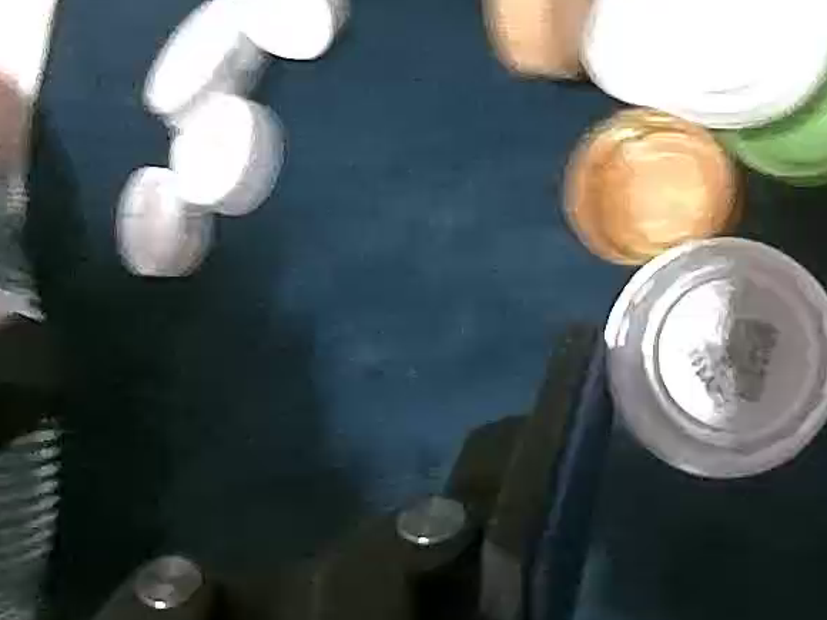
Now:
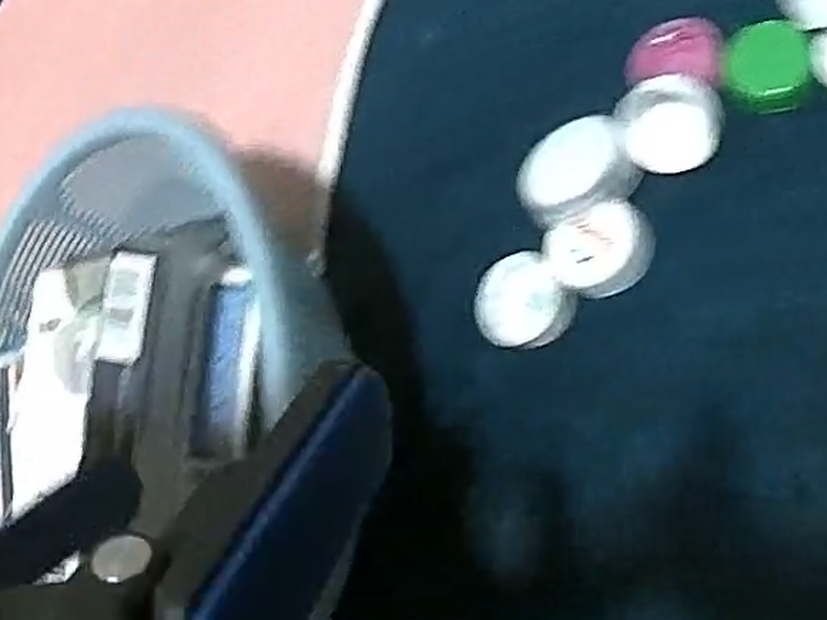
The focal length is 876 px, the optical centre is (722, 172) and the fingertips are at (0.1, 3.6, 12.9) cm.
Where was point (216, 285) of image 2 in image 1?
out of view
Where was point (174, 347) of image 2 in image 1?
out of view
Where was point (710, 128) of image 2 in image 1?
[329, 1]
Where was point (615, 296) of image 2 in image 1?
[246, 215]
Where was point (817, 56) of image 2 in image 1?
out of view
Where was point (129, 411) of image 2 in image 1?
out of view
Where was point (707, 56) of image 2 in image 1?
out of view
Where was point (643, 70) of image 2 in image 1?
out of view
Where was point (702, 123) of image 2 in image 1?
out of view
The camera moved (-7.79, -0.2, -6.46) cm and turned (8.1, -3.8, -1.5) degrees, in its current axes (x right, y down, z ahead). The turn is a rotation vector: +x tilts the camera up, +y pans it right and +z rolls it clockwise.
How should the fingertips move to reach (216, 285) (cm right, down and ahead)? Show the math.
In image 1: out of view, so can't triangulate
Estimated depth ≈ 23.6 cm
Right of the camera ≈ -15.6 cm
Down from the camera ≈ 3.5 cm
From the fingertips = (right, down, depth) - fingertips = (-15.6, 3.5, 23.6) - (0.1, 3.6, 12.9) = (-15.7, -0.1, 10.7) cm
Is that point where the fingertips would close? no
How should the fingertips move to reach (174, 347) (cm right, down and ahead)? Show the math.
In image 1: out of view, so can't triangulate
Estimated depth ≈ 21.9 cm
Right of the camera ≈ -16.3 cm
Down from the camera ≈ 5.2 cm
From the fingertips = (right, down, depth) - fingertips = (-16.3, 5.2, 21.9) - (0.1, 3.6, 12.9) = (-16.4, 1.6, 9.0) cm
Is that point where the fingertips would close? no
